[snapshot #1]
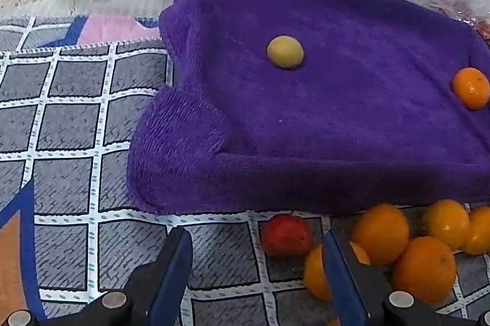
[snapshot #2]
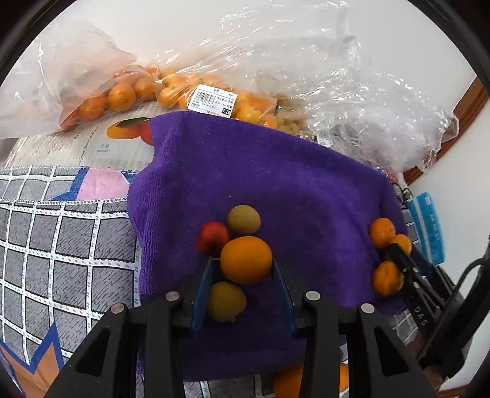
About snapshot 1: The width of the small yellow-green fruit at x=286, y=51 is 2.7cm.
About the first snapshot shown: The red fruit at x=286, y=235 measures 2.5cm across.
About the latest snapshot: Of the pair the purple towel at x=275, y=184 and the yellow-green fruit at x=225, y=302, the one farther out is the purple towel.
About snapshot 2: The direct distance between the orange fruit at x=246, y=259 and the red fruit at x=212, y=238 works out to 2.9cm.
